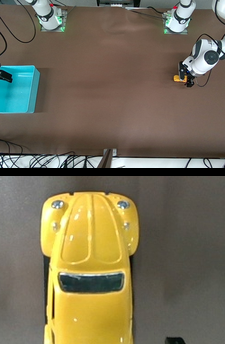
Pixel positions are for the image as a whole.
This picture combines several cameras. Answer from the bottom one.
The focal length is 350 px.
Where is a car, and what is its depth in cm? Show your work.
Position in the image: (89, 290)
Edge pixels: (44, 294), (132, 294)
Size in the image = 132 - 44 = 88 px
Physical size ≈ 4.2 cm
Depth = focal length × physical size / size in the image = 350 × 4.2 / 88 = 16.7 cm
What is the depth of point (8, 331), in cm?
18.7
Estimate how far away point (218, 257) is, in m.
0.188
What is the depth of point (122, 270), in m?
0.157
